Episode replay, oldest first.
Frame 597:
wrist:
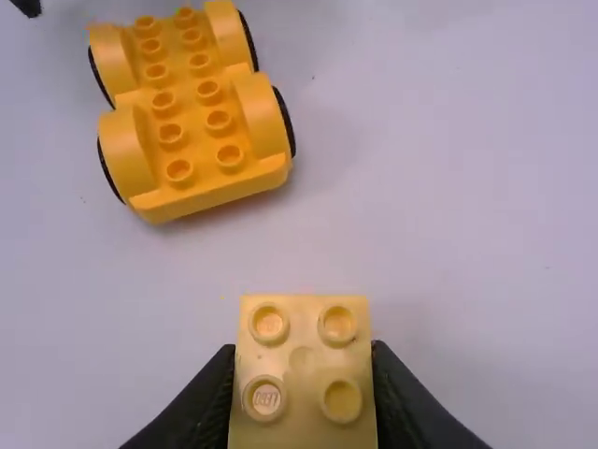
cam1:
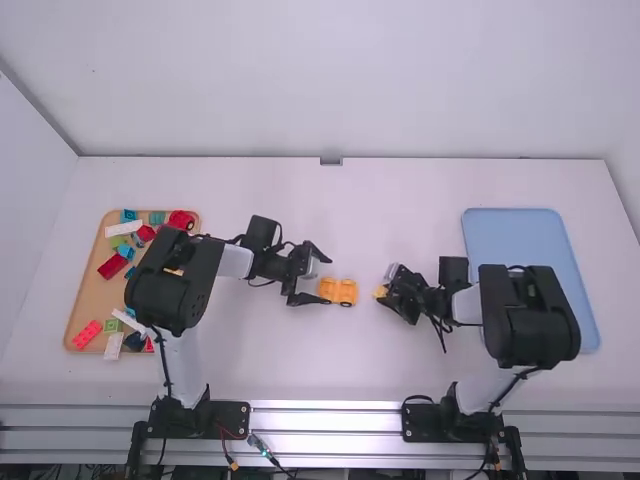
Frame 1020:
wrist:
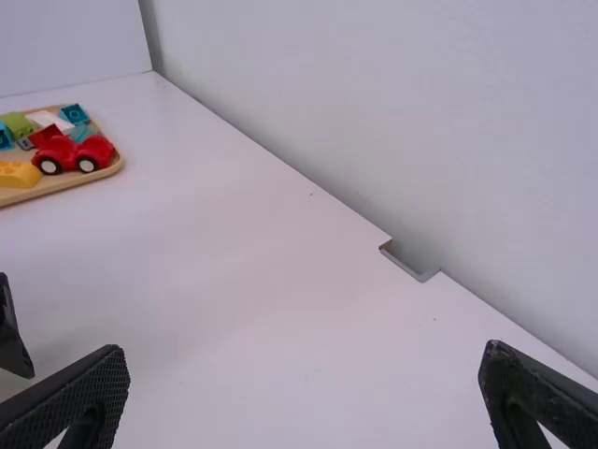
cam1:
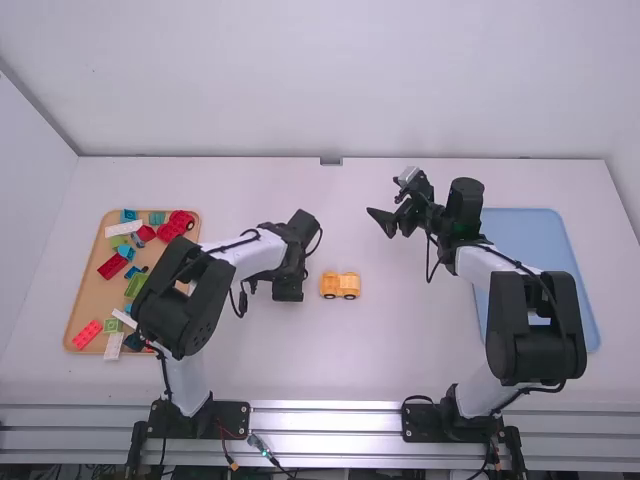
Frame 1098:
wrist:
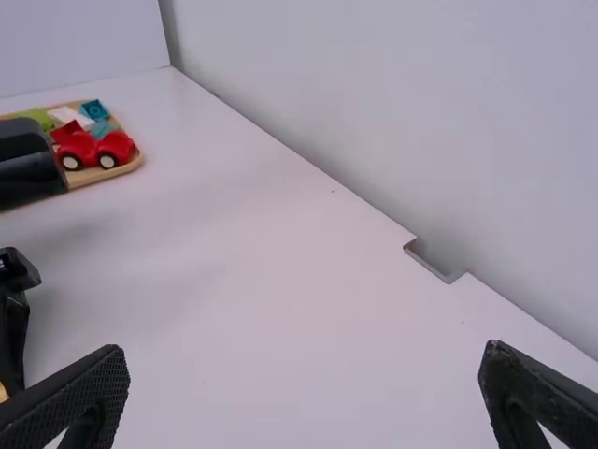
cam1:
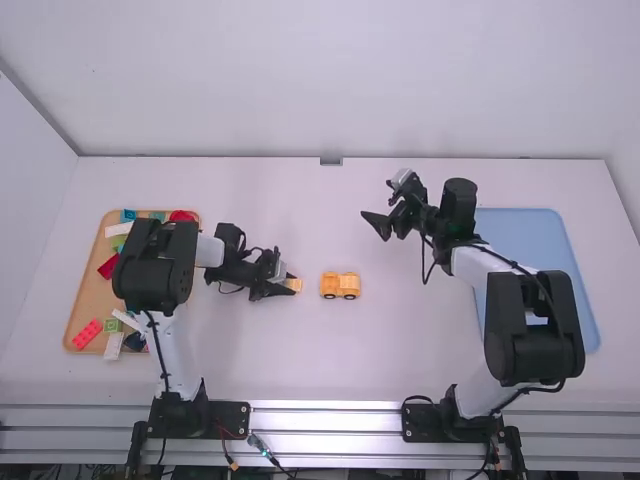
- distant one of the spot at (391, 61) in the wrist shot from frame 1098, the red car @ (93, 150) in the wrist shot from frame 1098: The red car @ (93, 150) in the wrist shot from frame 1098.
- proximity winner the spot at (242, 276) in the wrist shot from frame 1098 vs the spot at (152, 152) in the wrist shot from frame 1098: The spot at (242, 276) in the wrist shot from frame 1098.
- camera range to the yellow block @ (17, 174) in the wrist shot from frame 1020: 461 mm.
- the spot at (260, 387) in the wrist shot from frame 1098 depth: 283 mm.
